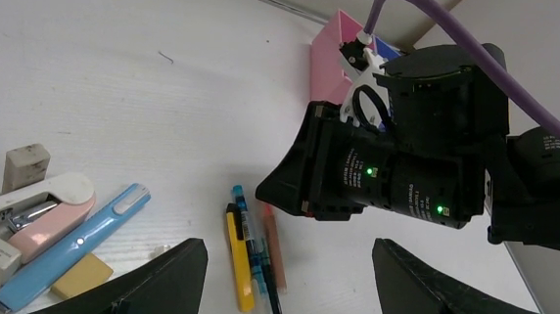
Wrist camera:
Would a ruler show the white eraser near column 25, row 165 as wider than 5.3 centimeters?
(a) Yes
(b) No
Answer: (b)
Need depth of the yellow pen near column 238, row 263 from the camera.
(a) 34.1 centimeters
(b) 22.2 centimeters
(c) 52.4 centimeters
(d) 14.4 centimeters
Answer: (a)
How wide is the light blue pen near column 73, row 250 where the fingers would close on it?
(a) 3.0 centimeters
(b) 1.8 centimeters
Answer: (b)
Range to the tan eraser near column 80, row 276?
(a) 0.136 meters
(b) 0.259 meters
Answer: (b)
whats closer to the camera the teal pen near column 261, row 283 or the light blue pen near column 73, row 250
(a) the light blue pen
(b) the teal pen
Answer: (a)
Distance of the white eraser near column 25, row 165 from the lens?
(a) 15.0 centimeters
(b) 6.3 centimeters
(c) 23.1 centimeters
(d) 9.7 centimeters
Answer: (c)
